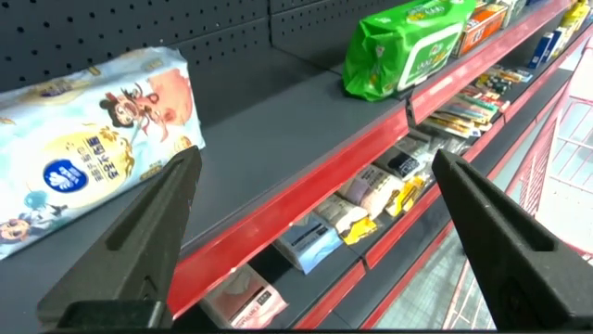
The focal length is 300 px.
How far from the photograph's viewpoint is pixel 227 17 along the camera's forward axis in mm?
524

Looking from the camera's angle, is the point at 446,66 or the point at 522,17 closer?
the point at 446,66

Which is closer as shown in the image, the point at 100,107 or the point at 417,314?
the point at 100,107

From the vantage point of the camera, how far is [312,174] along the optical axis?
34.3 centimetres

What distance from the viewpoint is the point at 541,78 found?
4.543ft

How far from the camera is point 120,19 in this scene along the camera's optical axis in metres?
0.421

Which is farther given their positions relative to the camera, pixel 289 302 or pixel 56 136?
pixel 289 302

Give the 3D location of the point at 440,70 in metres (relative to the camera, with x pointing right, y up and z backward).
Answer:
(0.238, 0.166, -0.496)

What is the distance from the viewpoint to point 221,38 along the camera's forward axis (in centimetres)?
53.5

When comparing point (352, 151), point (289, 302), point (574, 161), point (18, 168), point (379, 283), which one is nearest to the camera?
point (18, 168)

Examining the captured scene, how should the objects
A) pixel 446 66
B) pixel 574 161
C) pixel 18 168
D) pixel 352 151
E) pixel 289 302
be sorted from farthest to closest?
1. pixel 574 161
2. pixel 289 302
3. pixel 446 66
4. pixel 352 151
5. pixel 18 168

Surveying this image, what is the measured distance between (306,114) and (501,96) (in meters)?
1.176

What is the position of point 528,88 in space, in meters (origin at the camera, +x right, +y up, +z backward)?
(0.994, 0.357, -1.288)

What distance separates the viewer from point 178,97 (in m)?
0.309

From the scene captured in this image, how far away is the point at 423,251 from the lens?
116.3 cm

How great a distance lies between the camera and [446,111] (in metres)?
1.107

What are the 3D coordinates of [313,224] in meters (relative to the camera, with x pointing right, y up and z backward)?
(0.044, -0.127, -0.747)

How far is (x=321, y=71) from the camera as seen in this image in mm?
519

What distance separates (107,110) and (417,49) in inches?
14.22

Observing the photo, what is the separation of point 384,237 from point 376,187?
12.7cm

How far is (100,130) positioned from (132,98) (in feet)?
0.130

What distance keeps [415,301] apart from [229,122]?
3.564 feet

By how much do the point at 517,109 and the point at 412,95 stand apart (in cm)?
107.2
